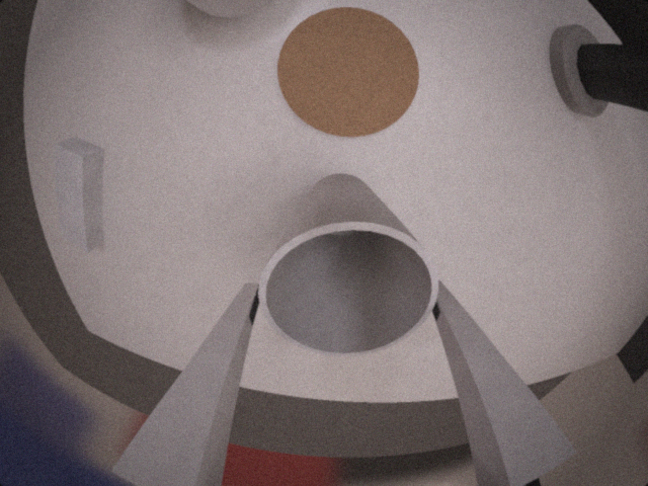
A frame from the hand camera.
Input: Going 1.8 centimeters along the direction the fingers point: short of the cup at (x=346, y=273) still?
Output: Yes.
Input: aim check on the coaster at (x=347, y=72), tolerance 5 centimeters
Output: No.
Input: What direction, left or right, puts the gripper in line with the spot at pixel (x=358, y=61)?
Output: Right.
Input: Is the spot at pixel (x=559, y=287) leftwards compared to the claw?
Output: No.
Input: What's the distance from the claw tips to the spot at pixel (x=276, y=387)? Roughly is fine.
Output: 12 inches.
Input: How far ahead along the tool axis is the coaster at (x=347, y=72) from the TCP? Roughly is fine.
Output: 3 inches.
